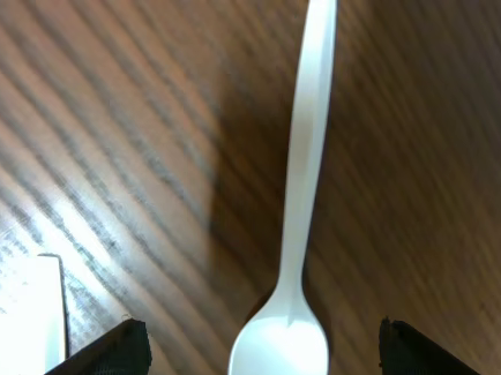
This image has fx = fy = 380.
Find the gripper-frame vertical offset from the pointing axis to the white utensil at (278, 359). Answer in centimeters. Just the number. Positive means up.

-4.5

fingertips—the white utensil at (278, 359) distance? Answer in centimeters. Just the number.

5.7

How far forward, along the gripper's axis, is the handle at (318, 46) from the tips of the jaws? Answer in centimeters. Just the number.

6.7

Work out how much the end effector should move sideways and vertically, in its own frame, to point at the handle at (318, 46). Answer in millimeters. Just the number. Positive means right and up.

20, 66

